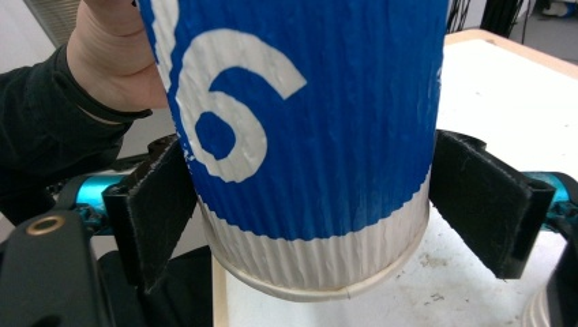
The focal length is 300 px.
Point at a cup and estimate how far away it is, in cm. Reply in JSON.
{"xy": [301, 78], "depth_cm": 5.4}
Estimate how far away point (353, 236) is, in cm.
7.4
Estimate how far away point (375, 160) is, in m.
0.065
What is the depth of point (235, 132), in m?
0.063
